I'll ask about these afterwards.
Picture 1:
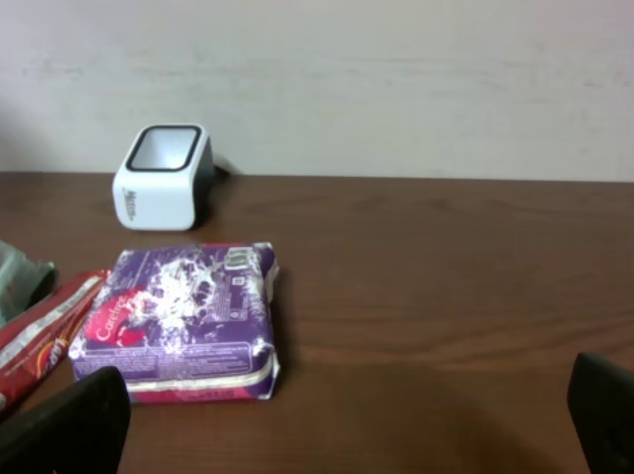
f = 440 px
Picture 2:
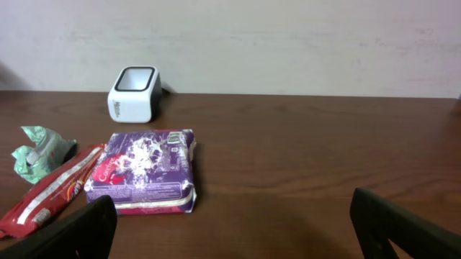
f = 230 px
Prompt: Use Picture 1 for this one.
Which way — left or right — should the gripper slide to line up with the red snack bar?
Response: Left.

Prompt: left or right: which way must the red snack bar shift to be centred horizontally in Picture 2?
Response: Right.

